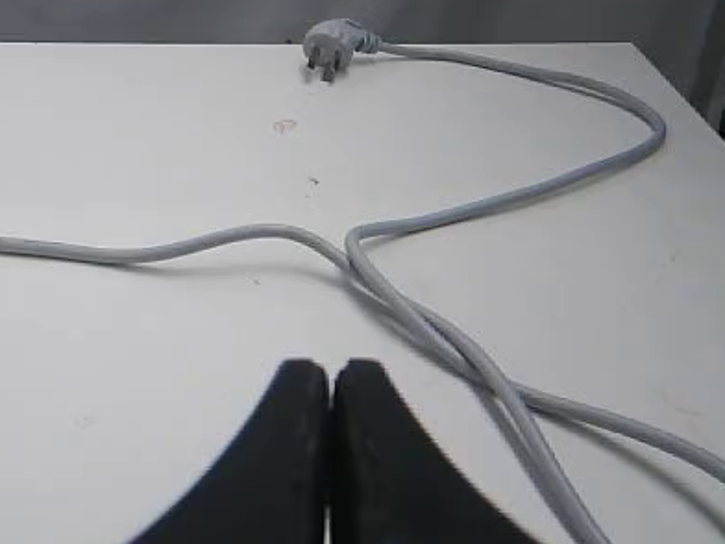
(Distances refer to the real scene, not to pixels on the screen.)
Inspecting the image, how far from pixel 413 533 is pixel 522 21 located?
0.960 m

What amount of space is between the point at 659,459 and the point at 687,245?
16.2 cm

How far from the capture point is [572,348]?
1.353ft

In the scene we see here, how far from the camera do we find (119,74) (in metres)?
0.606

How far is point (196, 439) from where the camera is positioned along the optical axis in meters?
0.353

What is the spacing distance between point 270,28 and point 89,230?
0.553m

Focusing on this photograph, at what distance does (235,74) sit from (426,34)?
40.3 cm

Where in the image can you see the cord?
[561,411]

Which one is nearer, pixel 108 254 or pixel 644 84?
pixel 108 254

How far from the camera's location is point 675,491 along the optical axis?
1.149ft

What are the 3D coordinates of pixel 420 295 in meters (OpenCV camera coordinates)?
(0.027, 0.011, 0.435)

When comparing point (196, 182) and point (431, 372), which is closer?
point (431, 372)

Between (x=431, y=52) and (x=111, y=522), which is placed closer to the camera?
(x=111, y=522)

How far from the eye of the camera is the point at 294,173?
1.705ft

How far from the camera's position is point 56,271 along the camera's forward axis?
43.1 centimetres

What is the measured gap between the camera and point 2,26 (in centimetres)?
88.4

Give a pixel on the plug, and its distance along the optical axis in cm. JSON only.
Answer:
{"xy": [337, 45], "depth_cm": 61.4}

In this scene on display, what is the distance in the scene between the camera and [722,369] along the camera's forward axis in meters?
0.410

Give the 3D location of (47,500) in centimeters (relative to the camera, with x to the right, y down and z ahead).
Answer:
(-11.2, 8.1, 32.5)
